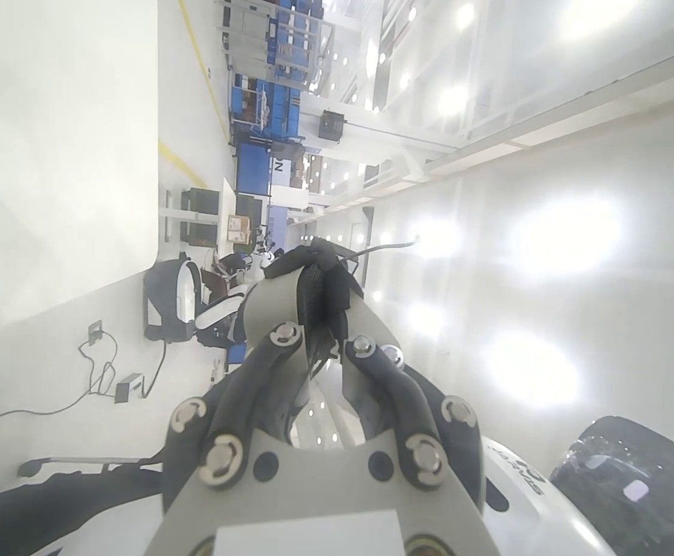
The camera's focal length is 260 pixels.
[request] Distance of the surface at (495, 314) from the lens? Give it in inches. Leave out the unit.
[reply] 179.0
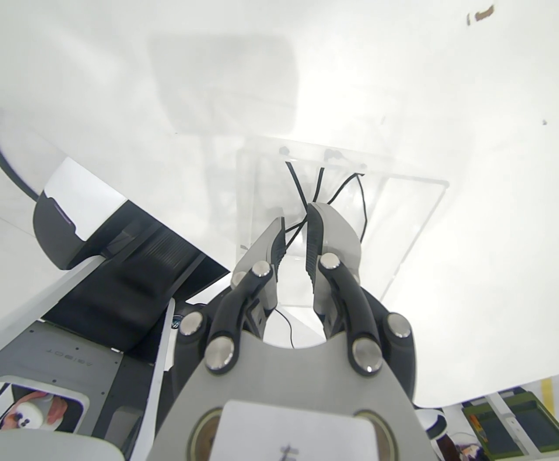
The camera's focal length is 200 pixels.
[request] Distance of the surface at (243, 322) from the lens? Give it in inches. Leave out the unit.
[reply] 2.6
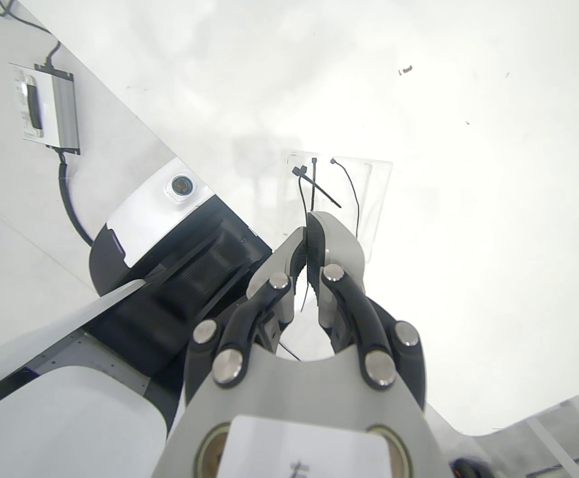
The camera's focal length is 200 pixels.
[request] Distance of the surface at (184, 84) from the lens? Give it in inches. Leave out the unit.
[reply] 7.1
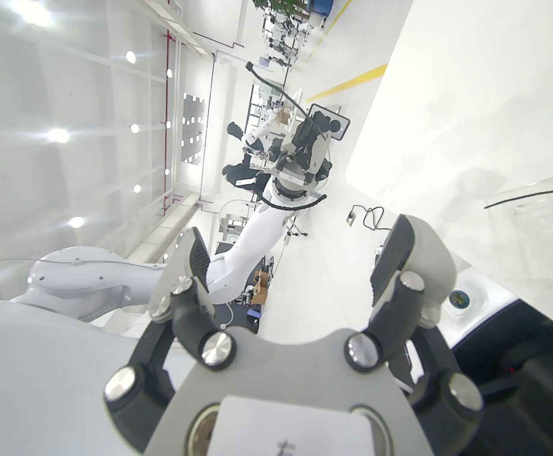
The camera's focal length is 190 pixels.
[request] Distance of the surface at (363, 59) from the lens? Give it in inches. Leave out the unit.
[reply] 87.9
